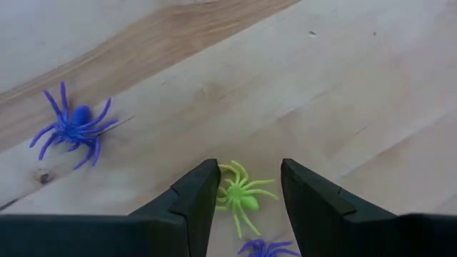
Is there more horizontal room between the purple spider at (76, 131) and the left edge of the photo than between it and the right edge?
No.
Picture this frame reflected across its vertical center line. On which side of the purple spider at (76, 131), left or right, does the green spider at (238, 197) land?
Left.
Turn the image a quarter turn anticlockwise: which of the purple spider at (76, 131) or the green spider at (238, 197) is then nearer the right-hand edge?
The green spider.
